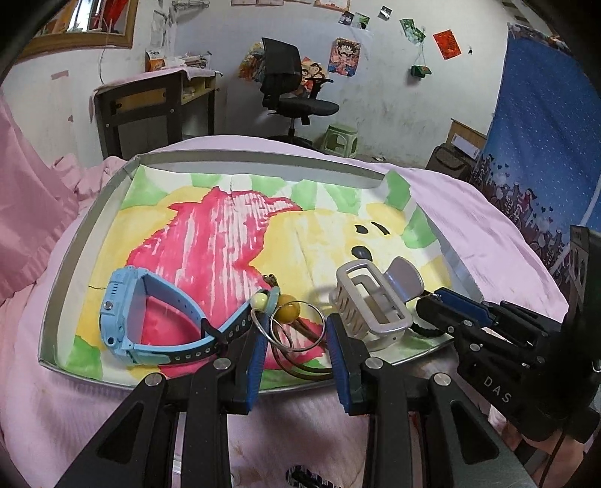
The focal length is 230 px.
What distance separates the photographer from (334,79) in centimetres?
152.3

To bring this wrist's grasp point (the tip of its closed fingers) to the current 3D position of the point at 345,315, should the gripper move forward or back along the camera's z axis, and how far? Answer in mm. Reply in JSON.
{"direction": "forward", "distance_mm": 24}

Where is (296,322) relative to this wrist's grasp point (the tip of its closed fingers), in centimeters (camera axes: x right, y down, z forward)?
(0.0, 0.4, 1.3)

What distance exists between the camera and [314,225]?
0.231m

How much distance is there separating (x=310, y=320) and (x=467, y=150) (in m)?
1.671

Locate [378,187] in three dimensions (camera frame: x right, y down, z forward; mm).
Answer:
(120, -110, 316)

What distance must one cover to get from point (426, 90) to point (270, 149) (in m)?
2.377

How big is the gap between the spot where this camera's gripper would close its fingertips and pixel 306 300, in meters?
0.039

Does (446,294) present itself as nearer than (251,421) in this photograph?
No

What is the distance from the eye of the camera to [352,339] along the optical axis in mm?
94

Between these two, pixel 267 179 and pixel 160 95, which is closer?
pixel 267 179

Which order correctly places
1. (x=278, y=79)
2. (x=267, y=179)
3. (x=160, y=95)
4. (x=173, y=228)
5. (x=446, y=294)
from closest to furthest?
(x=446, y=294)
(x=173, y=228)
(x=267, y=179)
(x=160, y=95)
(x=278, y=79)

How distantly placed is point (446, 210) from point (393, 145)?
2.156 m

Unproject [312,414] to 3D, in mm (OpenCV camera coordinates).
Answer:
(9, 85, 108)

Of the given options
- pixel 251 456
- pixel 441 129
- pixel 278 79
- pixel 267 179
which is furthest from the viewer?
pixel 441 129

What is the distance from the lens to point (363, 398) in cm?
6.5

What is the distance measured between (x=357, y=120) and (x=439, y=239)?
2.104 m

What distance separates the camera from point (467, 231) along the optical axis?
32.7cm

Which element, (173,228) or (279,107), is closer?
(173,228)

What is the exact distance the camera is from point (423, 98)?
165.3 cm

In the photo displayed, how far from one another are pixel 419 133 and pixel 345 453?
2716 mm

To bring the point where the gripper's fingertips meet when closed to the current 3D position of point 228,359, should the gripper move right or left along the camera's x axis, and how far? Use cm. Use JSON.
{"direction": "left", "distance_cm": 2.5}

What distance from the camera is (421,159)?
7.222 ft

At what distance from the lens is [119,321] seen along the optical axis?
0.086m

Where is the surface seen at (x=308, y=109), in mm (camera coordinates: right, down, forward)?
(75, -992, 1269)

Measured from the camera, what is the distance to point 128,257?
0.154 m

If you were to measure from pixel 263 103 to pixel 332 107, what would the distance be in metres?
0.491
